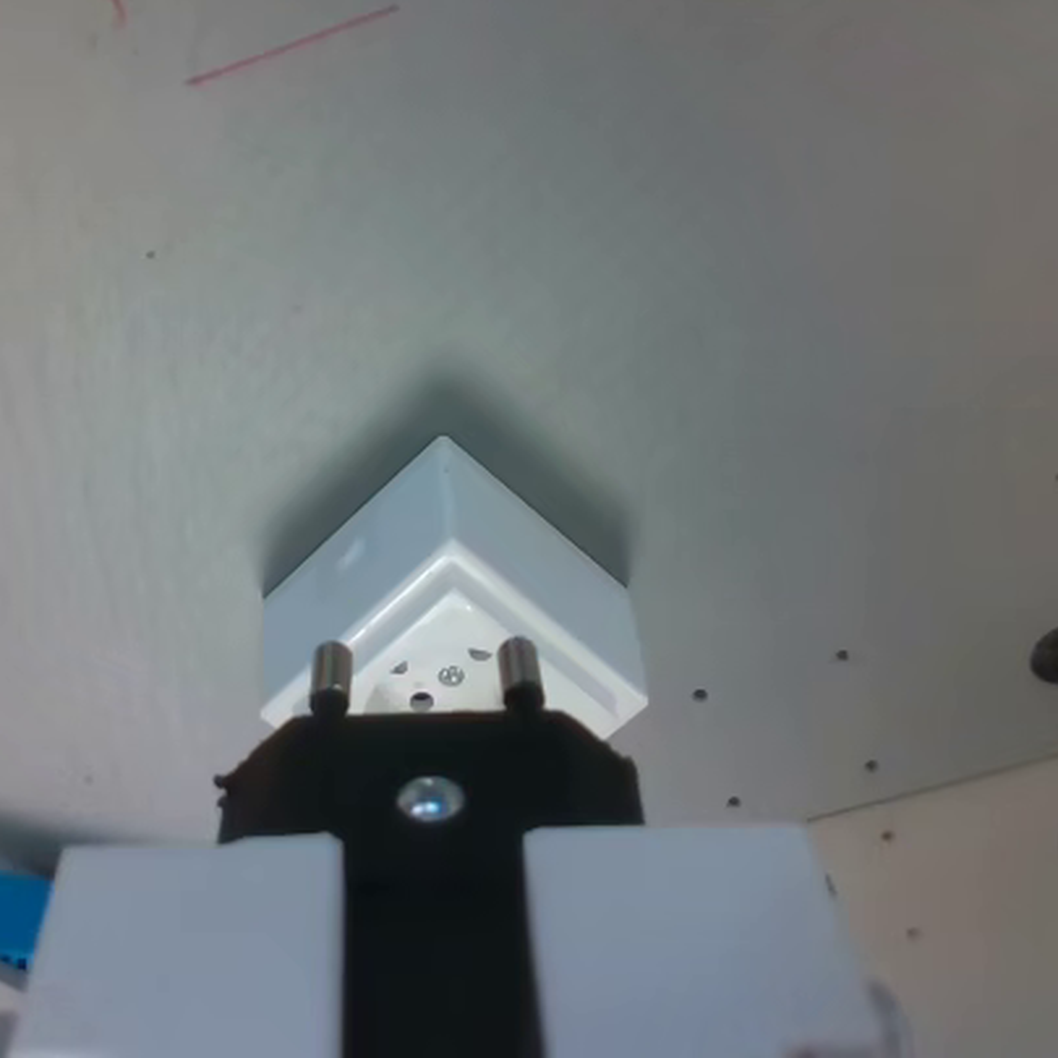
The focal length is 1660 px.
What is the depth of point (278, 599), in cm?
37.7
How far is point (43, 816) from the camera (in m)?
0.423
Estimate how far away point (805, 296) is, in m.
0.348
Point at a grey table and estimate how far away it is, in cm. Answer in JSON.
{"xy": [599, 197], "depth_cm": 33.7}
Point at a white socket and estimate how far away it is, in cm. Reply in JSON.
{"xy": [455, 573], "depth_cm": 33.1}
